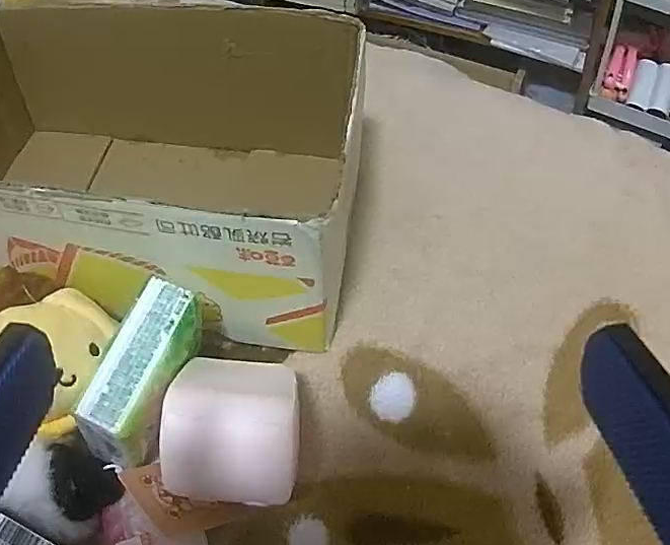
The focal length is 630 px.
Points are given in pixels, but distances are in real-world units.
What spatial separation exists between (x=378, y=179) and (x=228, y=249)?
0.570ft

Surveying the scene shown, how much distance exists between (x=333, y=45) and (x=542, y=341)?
0.20m

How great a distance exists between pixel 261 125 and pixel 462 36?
807 mm

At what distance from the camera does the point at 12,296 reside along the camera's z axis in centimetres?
27.2

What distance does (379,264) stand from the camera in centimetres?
36.4

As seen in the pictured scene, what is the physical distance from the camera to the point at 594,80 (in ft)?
3.34

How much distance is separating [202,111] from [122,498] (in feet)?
0.79

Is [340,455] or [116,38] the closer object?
[340,455]

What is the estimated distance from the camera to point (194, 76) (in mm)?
358

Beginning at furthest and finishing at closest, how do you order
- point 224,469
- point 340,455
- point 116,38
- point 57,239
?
1. point 116,38
2. point 340,455
3. point 57,239
4. point 224,469

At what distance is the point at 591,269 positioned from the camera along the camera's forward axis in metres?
0.36

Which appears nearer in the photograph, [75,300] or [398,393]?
[75,300]

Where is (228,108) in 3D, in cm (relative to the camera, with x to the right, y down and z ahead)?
(-6.7, -10.1, 37.5)

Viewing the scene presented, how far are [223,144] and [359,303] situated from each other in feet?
0.47

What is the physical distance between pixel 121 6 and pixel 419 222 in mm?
222

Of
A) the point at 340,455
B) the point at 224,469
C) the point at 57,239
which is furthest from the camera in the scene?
the point at 340,455

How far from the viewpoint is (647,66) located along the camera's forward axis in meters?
0.98

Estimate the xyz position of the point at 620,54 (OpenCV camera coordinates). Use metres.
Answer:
(0.527, -0.376, 1.004)

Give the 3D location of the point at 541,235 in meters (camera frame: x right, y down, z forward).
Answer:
(0.129, -0.020, 0.377)

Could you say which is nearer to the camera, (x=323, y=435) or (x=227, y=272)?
(x=227, y=272)

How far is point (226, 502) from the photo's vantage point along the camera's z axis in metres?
0.26

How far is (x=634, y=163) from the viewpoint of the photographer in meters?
0.42

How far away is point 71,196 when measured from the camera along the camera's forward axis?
242 millimetres
